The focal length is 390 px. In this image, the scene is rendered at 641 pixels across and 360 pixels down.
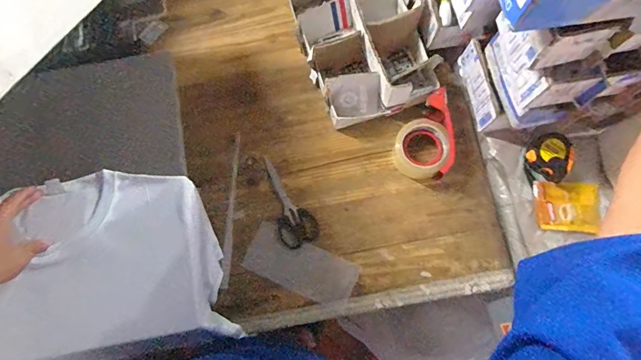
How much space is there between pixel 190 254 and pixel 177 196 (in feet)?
0.304

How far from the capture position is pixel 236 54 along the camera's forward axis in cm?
83.5

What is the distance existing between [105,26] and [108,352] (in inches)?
24.68

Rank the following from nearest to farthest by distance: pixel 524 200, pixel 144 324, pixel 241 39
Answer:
pixel 144 324, pixel 524 200, pixel 241 39

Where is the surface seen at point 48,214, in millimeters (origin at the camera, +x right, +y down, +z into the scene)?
(-418, 53, 598)

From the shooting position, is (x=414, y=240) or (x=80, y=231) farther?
(x=414, y=240)

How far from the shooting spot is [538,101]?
545 millimetres

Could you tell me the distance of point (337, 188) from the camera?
734 millimetres

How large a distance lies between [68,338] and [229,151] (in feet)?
1.303

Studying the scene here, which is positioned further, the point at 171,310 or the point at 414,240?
the point at 414,240

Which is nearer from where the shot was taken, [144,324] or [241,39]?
[144,324]

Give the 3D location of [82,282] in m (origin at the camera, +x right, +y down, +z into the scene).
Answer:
(-0.360, 0.155, 0.589)

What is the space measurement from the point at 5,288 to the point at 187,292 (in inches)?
9.96

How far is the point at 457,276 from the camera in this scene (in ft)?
2.266

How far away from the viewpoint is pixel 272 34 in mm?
838

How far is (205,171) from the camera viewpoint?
0.755 meters

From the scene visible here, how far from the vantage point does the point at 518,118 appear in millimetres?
620

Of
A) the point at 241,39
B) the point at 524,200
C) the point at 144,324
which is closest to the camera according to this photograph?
the point at 144,324

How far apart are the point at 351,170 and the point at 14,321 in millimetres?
575

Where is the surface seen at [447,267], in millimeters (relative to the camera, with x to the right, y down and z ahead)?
(226, 156, 694)

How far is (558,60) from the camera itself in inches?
19.03

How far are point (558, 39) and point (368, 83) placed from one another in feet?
1.091

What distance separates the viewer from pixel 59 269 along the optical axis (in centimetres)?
58.3
